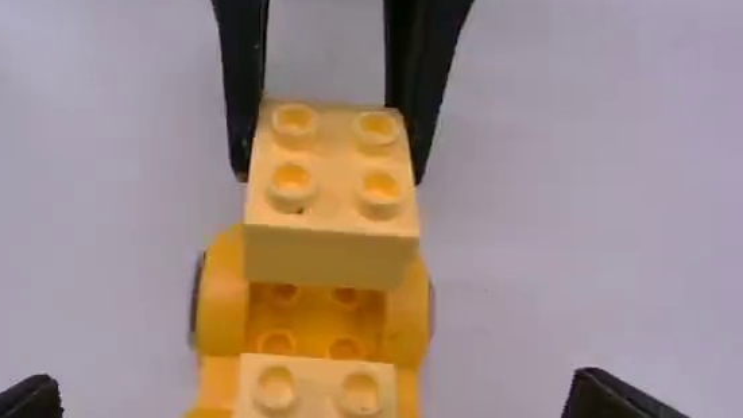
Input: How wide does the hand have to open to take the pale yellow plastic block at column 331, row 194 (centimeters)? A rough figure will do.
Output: 3 cm.
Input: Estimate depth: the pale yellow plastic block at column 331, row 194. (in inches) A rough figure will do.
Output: 4 in.
